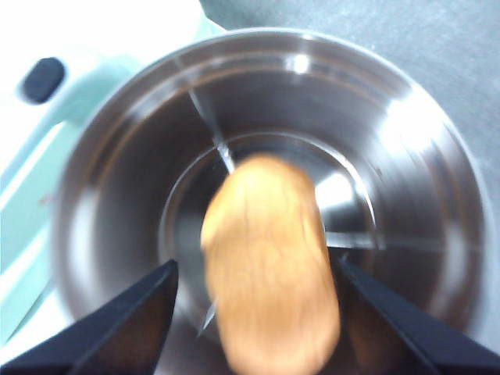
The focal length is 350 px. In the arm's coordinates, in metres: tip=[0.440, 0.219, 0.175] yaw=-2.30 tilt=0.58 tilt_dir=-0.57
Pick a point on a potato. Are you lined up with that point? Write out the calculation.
Potato: pixel (271, 287)
Spot straight below the gripper: (259, 270)
Gap right in the image ≈ 0.005 m
Gap up in the image ≈ -0.005 m
Image right, in the arm's axes = (cos(yaw), sin(yaw)) = (cos(-2.30), sin(-2.30)) = (-0.666, -0.746)
Image up, in the arm's axes = (-sin(yaw), cos(yaw)) = (0.746, -0.666)
Move = gap right × image right + gap up × image up = 0.005 × (-0.666, -0.746) + (-0.005) × (0.746, -0.666) = (-0.007, 0.000) m
Target = tip + move = (0.440, 0.219) + (-0.007, 0.000) = (0.433, 0.219) m
Length of the move = √((-0.007)² + 0.000²) = 0.007 m
Lined up (within 0.02 m)? 0.007 < 0.02, so yes
